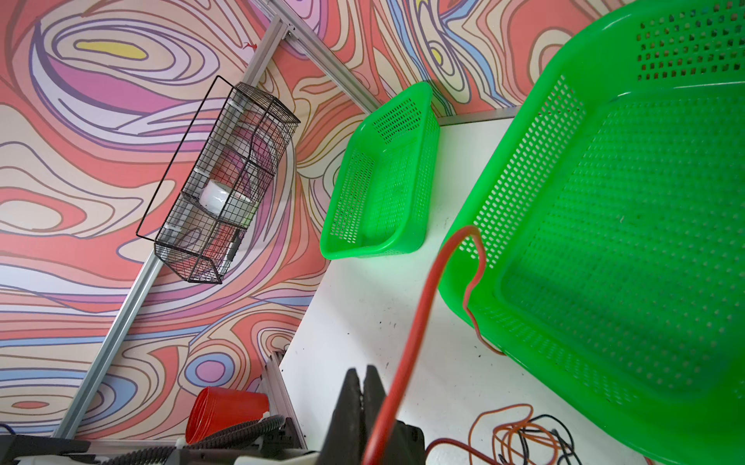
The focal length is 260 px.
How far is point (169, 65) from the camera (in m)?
0.526
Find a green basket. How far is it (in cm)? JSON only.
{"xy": [603, 205], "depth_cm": 31.5}
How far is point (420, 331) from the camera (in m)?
0.082
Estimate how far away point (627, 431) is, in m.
0.178
